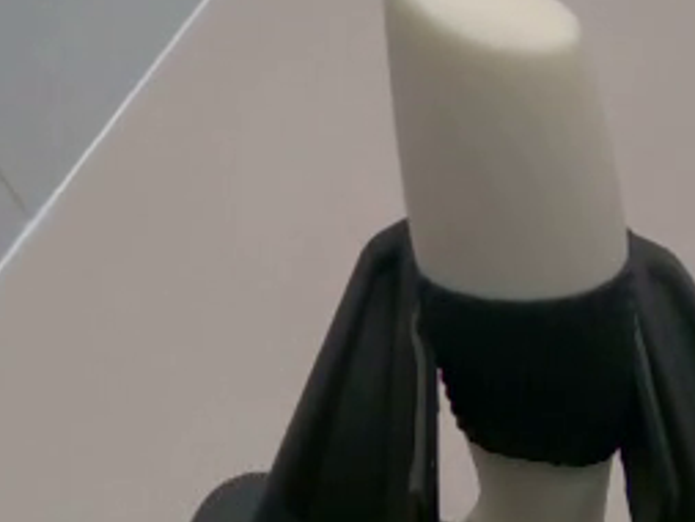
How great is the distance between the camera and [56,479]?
448 millimetres

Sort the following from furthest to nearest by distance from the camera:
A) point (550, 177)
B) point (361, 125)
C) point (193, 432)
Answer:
point (361, 125)
point (193, 432)
point (550, 177)

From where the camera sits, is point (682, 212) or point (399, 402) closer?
point (399, 402)

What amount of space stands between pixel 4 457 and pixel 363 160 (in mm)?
268

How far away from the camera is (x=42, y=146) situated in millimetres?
589

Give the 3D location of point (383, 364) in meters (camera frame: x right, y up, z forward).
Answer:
(0.004, -0.010, 0.088)

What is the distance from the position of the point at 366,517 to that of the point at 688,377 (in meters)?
0.033

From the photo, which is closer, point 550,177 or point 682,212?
point 550,177

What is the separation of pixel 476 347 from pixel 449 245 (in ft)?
0.036

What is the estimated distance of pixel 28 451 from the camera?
0.463 metres

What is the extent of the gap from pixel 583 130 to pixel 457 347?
24mm

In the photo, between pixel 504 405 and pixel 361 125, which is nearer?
pixel 504 405

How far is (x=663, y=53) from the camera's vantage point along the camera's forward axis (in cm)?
60.1

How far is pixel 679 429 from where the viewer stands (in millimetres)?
75

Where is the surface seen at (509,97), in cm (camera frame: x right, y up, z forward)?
(1.3, 1.3, 7.2)

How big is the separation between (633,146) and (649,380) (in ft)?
1.592

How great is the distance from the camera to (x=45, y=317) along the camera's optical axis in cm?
52.7

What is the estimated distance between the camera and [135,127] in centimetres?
64.4

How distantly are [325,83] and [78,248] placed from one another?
204 mm

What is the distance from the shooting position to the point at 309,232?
538mm

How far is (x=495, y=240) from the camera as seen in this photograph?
79 mm

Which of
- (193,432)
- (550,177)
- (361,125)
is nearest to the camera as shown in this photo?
(550,177)

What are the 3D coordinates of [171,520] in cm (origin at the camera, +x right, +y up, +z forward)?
(-8.0, -11.9, 41.8)
